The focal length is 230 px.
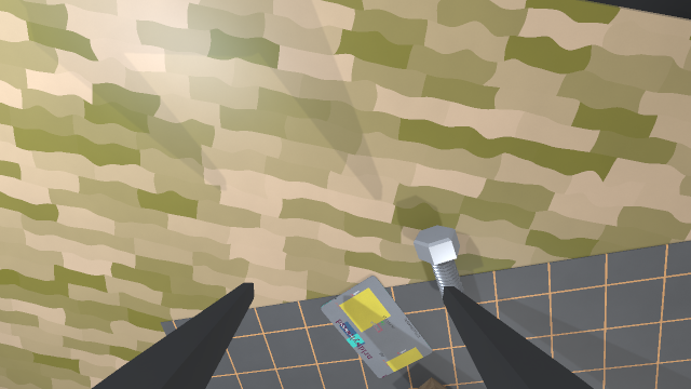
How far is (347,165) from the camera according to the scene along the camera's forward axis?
16.5 cm

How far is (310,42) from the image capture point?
148 millimetres

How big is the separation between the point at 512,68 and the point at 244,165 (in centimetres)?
18.7

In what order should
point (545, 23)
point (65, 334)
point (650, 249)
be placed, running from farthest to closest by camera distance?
point (65, 334) → point (650, 249) → point (545, 23)

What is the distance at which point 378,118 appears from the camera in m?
0.16

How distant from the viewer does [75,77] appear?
0.16m

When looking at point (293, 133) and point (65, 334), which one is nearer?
point (293, 133)

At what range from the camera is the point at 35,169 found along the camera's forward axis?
18.1 centimetres

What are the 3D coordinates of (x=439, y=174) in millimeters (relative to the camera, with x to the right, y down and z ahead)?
(65, -14, 162)

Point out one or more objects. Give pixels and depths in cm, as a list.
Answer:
- bolt (442, 251): 14.7 cm
- card (376, 327): 19.2 cm

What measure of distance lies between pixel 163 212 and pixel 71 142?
8.2 centimetres

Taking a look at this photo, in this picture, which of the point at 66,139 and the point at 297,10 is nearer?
the point at 297,10

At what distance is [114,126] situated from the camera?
169mm

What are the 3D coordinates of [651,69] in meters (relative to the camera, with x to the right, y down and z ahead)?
(0.183, -0.075, 0.140)

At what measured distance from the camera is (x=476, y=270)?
0.18 m

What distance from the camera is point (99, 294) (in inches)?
8.03

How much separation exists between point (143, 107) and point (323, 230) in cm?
15.4

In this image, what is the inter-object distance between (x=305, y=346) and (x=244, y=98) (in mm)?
203
